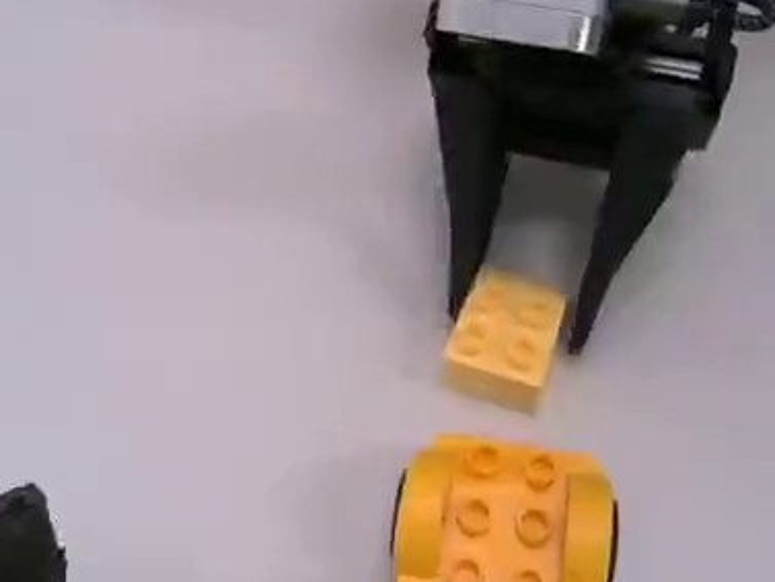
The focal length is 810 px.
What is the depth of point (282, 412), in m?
0.261
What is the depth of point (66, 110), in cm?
35.9
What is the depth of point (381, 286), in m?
0.293
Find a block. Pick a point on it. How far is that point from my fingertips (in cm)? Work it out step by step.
Where the fingertips would meet: pixel (449, 527), depth ≈ 9.5 cm
Block: pixel (506, 325), depth ≈ 25.8 cm
Forward = object depth − fingertip depth = 25.8 − 9.5 = 16.3 cm
Right of the fingertips ≈ 1.9 cm
Down from the fingertips ≈ -0.6 cm
Total distance = √(forward² + right² + down²) = √(16.3² + 1.9² + (-0.6)²) = 16.4 cm
